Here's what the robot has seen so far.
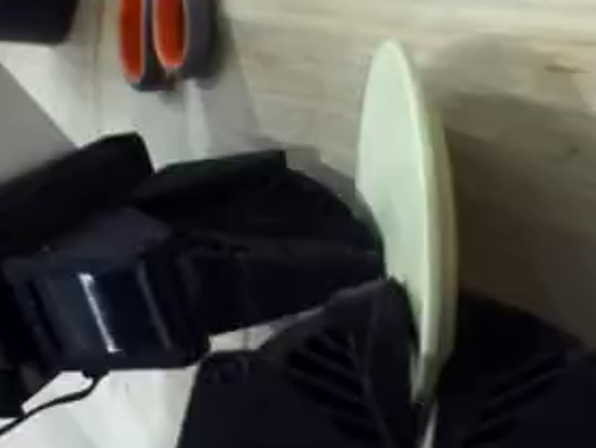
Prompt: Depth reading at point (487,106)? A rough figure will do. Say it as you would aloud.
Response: two hundred eighteen millimetres

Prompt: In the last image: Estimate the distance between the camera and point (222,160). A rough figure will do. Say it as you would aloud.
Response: two hundred ninety-one millimetres

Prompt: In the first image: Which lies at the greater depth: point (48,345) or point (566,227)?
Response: point (48,345)

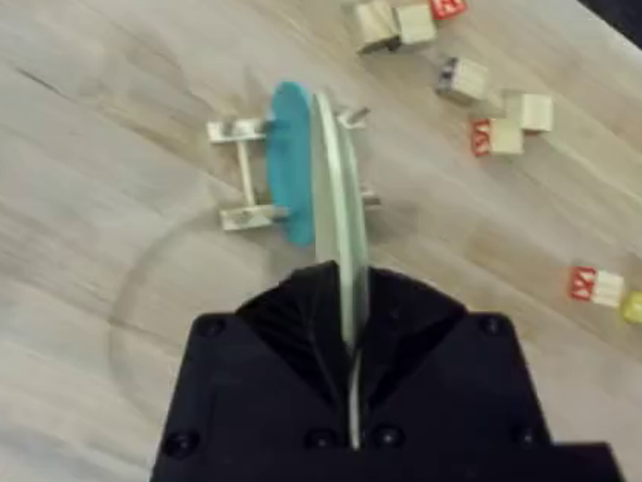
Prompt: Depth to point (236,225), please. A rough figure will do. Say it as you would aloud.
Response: four hundred forty-two millimetres

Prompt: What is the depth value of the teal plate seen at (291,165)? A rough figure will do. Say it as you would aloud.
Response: four hundred three millimetres

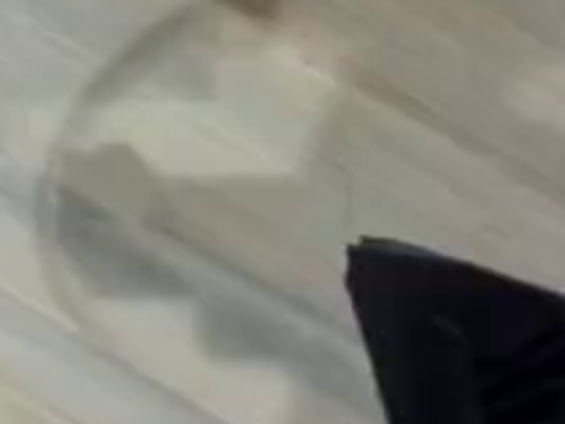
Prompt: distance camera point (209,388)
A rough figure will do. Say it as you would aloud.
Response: four hundred seven millimetres

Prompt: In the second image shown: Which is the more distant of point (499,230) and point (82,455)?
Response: point (499,230)

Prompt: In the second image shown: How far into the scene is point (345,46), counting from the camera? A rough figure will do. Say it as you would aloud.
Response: four hundred seventy-two millimetres

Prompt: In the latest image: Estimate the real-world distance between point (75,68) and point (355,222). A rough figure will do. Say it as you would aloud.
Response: one hundred twenty-five millimetres

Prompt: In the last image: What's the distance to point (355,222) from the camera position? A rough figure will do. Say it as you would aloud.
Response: three hundred ninety-two millimetres

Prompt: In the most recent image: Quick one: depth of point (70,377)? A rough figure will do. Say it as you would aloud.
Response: four hundred four millimetres

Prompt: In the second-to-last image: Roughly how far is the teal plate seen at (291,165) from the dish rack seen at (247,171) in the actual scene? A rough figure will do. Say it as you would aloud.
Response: fifty-seven millimetres

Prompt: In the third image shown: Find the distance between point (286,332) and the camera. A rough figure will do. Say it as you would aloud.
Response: four hundred two millimetres

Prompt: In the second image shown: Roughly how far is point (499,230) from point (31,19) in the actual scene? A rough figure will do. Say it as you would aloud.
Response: four hundred fourteen millimetres

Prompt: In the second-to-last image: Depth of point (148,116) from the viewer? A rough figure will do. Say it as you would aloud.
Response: four hundred thirty-eight millimetres

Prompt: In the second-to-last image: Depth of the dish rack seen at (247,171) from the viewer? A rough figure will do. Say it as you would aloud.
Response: four hundred forty-six millimetres

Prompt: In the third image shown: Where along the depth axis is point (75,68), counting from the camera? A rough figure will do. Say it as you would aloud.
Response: three hundred seventy-three millimetres

